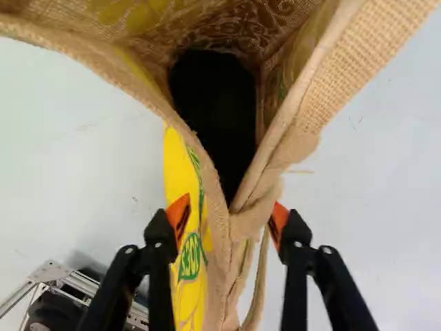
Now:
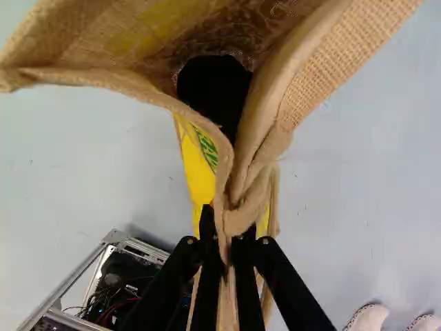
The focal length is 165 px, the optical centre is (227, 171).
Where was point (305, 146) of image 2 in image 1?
[318, 176]
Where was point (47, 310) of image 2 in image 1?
out of view
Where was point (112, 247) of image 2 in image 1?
[44, 286]
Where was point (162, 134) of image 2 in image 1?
[125, 138]
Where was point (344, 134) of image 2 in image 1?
[369, 167]
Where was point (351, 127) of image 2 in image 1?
[379, 159]
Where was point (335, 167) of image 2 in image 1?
[351, 206]
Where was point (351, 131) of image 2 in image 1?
[379, 163]
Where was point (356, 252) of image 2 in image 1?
hidden
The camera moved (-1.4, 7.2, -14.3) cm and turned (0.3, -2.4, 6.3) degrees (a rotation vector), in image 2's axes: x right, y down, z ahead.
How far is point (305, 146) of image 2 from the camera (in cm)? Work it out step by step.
Same point in image 1: (318, 176)
Lens distortion: small
Without the rotation = (318, 176) rotated by (-0.3, 2.4, -6.3) degrees = (327, 166)
Parallax in x = 327 - 305 = 22 px
Pixels from centre = 327 - 227 = 100 px
Depth = (focal length × move right - pixels from centre × move ahead) / parallax = (165 × (-1.4) - 100 × (-14.3)) / 22 = (-231 - (-1430)) / 22 = 1199 / 22 = 54.5 cm
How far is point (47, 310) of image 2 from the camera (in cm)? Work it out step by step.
Same point in image 1: out of view, so can't triangulate
Depth ≈ 29.8 cm
